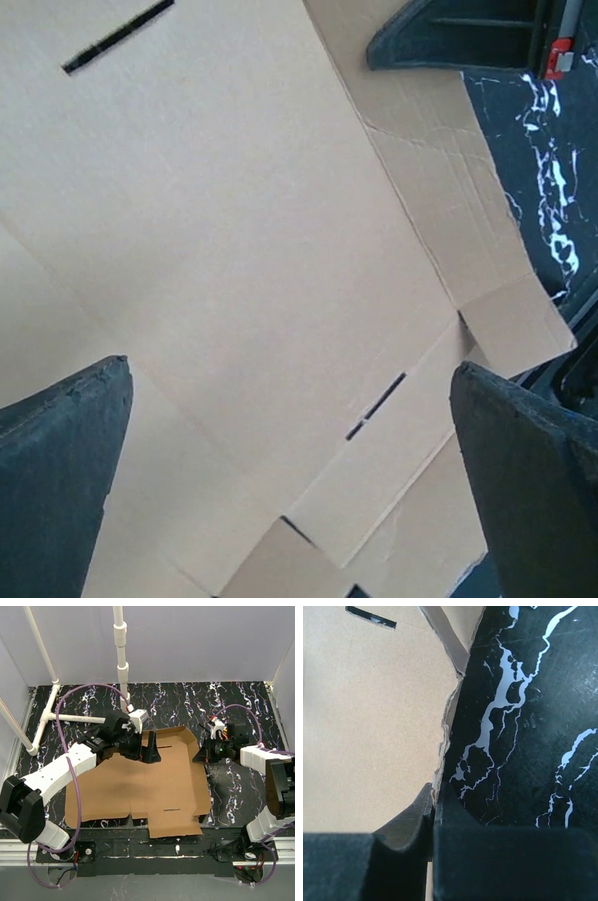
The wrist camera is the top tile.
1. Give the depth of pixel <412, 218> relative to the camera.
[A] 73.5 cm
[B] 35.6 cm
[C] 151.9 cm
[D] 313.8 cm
B
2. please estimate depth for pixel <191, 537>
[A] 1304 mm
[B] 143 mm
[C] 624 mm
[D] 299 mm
D
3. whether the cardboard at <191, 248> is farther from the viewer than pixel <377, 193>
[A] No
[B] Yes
A
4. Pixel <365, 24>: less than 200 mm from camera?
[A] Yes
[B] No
B
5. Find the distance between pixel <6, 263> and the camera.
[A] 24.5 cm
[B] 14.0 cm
A
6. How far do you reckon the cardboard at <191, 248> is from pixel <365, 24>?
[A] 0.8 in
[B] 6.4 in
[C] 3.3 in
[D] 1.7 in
B
